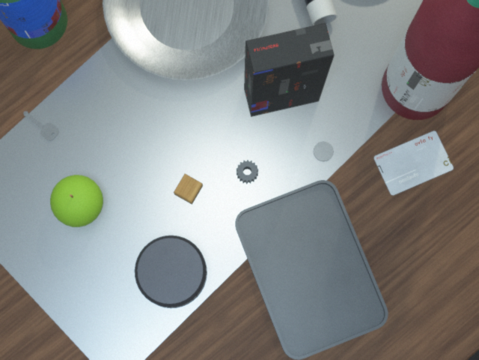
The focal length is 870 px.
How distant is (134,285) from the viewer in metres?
1.053

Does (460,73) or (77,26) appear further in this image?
(77,26)

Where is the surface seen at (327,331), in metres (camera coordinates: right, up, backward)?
(0.105, -0.181, -1.040)

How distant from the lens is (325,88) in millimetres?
1101

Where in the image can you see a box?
(287, 69)

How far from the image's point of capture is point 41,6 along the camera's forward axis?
1.006 m

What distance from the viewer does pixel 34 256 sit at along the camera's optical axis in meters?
1.059

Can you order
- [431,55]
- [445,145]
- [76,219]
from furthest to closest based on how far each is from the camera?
[445,145], [76,219], [431,55]

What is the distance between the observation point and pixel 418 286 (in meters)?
1.054

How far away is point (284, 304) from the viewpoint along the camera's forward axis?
104.6 cm

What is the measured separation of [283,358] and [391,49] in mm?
412

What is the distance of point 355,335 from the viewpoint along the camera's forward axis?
1.032 metres

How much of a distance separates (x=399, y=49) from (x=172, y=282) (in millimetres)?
374

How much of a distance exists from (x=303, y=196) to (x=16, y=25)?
40.0cm

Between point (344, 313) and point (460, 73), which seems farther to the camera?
point (344, 313)

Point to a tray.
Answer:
[310,269]

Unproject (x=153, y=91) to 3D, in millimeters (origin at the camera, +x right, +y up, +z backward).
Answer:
(-108, 112, -1099)

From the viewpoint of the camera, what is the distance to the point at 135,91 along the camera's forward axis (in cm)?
109.9

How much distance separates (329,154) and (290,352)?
246mm
